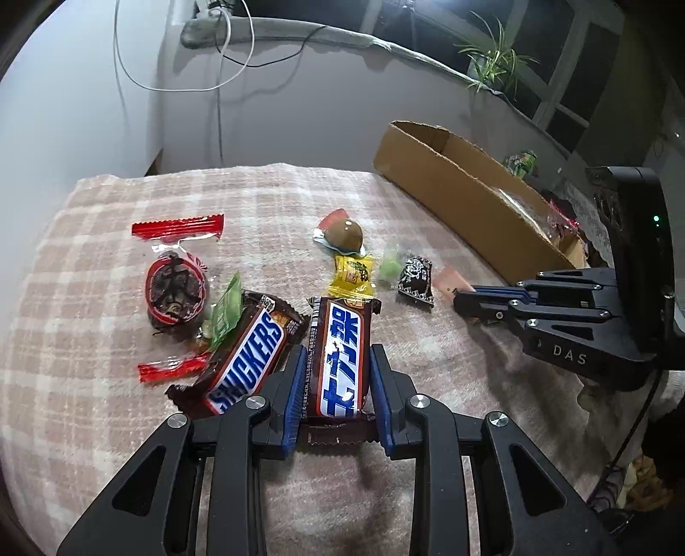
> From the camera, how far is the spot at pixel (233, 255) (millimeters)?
160
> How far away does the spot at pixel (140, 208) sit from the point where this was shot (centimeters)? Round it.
16
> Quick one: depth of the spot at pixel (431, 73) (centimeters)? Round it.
49
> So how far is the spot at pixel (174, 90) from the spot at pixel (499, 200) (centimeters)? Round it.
64
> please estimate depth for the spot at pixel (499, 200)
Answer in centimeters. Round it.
19
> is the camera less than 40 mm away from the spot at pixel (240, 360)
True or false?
false
